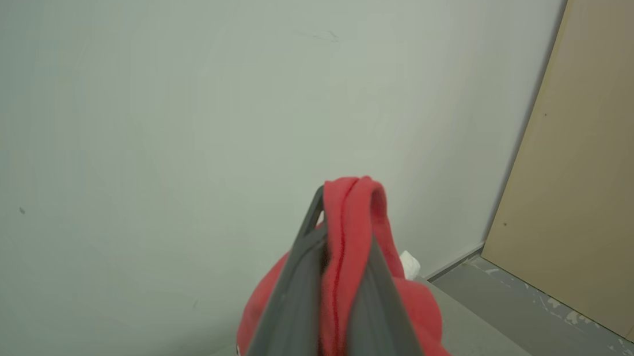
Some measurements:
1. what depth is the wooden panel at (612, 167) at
about 83.6 cm
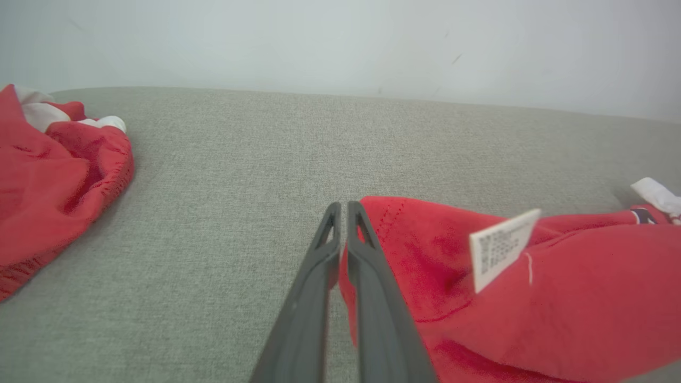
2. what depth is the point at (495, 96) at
about 48.9 cm
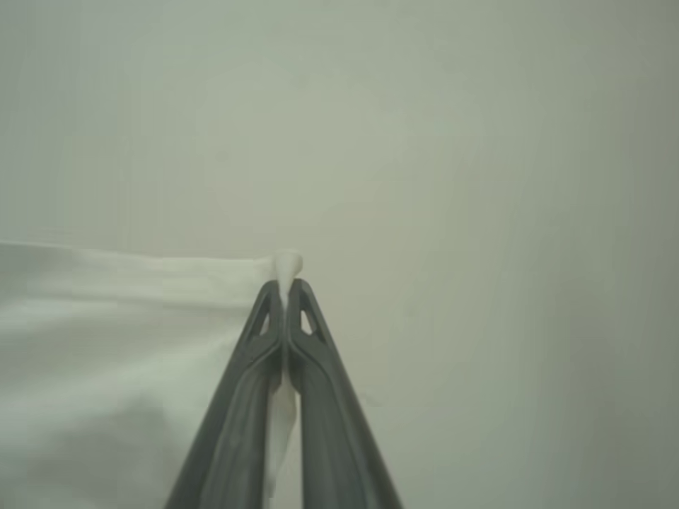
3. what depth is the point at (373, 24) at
about 49.8 cm
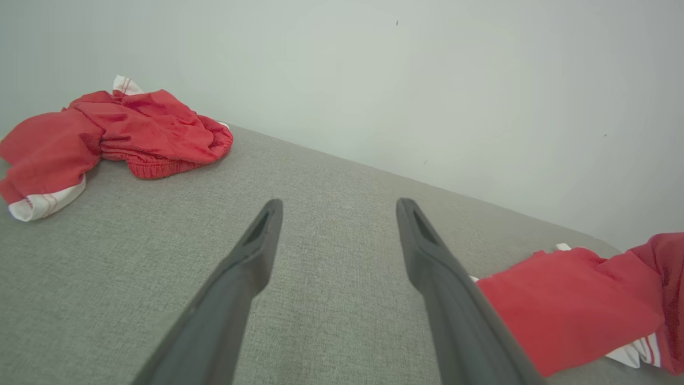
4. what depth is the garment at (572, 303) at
about 24.6 cm
